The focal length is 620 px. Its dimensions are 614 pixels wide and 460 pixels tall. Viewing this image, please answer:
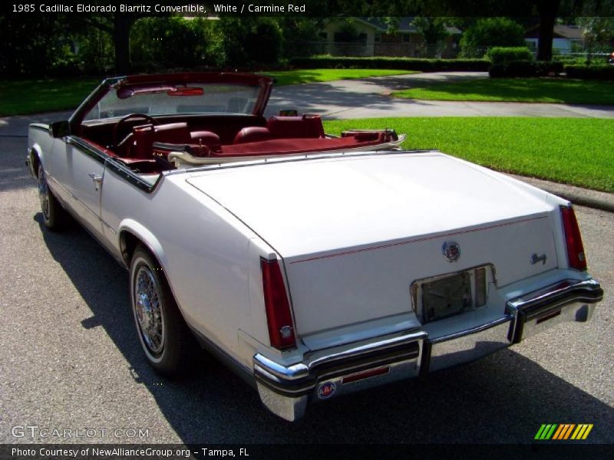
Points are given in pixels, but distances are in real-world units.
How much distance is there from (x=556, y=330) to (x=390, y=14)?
3355 cm

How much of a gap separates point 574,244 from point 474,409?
3.28 ft

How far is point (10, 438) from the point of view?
2.88 metres

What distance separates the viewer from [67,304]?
438 cm

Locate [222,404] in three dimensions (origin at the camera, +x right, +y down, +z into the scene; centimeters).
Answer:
(-43, 90, 321)

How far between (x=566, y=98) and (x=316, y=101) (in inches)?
307

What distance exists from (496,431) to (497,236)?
0.94m

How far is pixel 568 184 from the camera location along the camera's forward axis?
7.26 m

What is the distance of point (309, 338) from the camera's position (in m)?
2.55

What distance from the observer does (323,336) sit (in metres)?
2.57

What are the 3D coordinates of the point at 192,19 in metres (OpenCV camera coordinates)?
(-5.61, -10.30, 30.41)

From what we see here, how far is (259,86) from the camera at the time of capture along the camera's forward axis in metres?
5.23

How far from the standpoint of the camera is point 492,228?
9.72ft

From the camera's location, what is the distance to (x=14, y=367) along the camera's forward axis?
3.50 metres

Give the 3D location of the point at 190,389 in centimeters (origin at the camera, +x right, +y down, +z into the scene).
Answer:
(-62, 86, 333)

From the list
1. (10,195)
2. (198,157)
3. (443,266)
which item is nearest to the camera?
(443,266)

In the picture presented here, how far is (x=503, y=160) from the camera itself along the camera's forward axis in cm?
836

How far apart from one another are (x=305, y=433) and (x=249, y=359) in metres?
0.65

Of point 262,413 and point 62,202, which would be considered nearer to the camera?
point 262,413

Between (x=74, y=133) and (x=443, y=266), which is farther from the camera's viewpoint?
(x=74, y=133)

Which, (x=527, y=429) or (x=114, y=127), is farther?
(x=114, y=127)

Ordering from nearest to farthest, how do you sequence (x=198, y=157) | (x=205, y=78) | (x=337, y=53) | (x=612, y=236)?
(x=198, y=157), (x=205, y=78), (x=612, y=236), (x=337, y=53)

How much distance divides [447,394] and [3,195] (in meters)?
5.83
